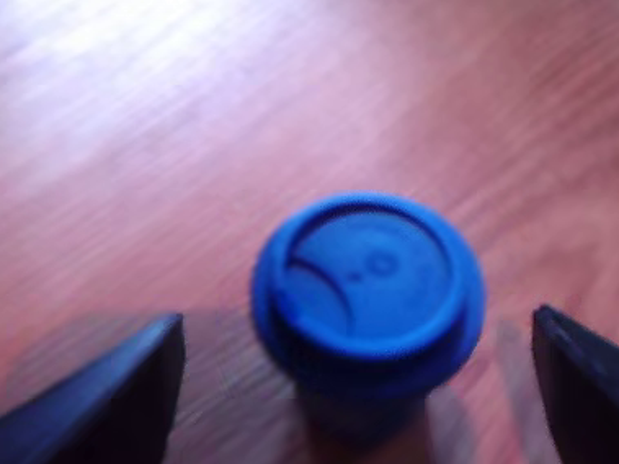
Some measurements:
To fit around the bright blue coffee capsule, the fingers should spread 1.3 inches.
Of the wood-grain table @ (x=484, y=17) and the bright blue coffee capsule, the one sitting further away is the wood-grain table.
